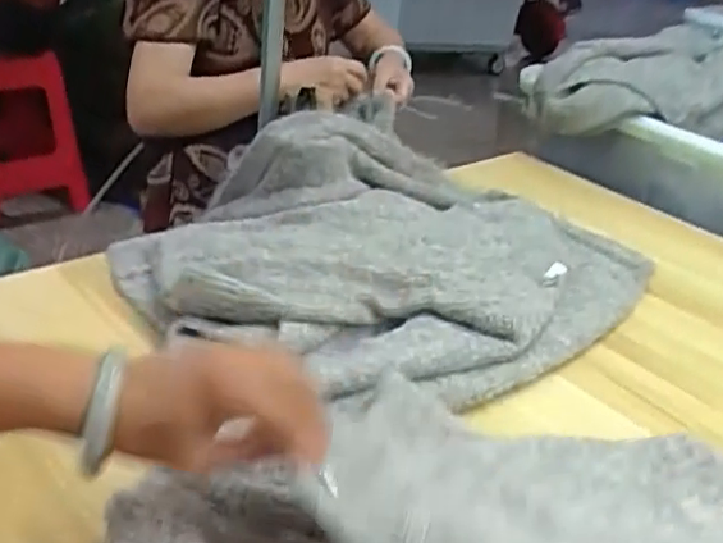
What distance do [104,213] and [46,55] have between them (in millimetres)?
495

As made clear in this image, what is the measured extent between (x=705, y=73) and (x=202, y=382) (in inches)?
43.54

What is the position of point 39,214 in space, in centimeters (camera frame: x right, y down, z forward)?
(-93.1, -16.4, 221.1)

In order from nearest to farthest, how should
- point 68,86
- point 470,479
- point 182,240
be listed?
point 470,479, point 182,240, point 68,86

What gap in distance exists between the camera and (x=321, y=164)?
2.670 ft

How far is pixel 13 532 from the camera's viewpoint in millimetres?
485

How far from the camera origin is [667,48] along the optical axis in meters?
1.210

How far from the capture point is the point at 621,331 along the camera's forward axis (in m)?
0.764

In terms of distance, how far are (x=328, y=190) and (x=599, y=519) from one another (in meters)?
0.477

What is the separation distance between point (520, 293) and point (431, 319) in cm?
11.3

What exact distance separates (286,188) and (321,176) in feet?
0.133

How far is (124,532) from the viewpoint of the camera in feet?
1.393

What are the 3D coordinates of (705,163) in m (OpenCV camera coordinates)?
(0.474, -0.149, 1.056)

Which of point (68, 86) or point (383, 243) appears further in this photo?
point (68, 86)

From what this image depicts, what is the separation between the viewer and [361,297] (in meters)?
0.676

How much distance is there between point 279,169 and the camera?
81.2 cm

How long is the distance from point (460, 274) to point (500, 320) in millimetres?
65

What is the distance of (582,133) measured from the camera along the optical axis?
1.215 m

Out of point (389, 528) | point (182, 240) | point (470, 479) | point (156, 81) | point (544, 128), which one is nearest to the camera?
point (389, 528)

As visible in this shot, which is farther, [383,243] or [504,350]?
[383,243]

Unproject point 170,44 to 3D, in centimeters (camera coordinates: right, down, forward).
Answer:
(-24.9, -29.6, 99.9)

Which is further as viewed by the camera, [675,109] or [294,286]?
[675,109]

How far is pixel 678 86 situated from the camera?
3.911ft
